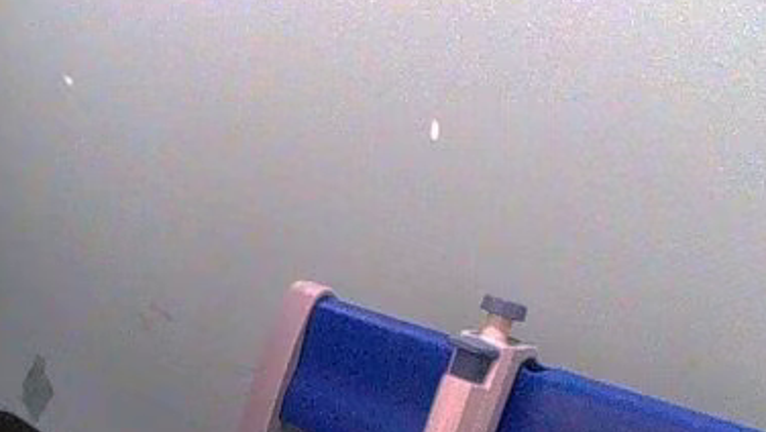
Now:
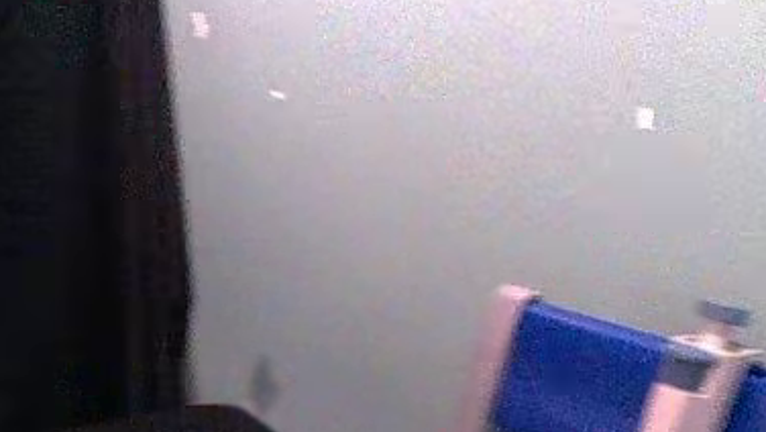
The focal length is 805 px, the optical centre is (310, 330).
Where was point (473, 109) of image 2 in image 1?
[271, 108]
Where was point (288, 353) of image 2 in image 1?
[68, 355]
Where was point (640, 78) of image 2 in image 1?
[431, 89]
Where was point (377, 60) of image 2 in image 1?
[175, 51]
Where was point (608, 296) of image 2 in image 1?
[394, 299]
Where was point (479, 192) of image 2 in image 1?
[274, 192]
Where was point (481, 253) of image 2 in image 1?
[274, 254]
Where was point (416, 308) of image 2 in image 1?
[206, 309]
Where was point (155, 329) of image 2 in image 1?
out of view
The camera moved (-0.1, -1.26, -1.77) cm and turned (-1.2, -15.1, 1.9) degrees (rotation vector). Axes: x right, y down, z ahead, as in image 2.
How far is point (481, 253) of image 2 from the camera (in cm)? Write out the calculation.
Match in image 1: (274, 254)
Lens distortion: small
Corrected for the turn = (274, 254) rotated by (1.2, 15.1, -1.9) degrees = (486, 233)
Shift in y = 233 - 253 = -20 px
Pixels from centre = 233 - 330 = -97 px
Depth = (focal length * move down - pixels from centre * move ahead) / shift = (805 * (-1.26) - (-97) * (-1.77)) / (-20) = (-1014.3 - 171.69) / (-20) = -1185.99 / (-20) = 59.3 cm
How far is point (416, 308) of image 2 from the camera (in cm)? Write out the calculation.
Match in image 1: (206, 309)
Lens distortion: small
Corrected for the turn = (206, 309) rotated by (1.2, 15.1, -1.9) degrees = (418, 292)
Shift in y = 292 - 308 = -16 px
Pixels from centre = 292 - 330 = -38 px
Depth = (focal length * move down - pixels from centre * move ahead) / shift = (805 * (-1.26) - (-38) * (-1.77)) / (-16) = (-1014.3 - 67.26) / (-16) = -1081.56 / (-16) = 67.6 cm
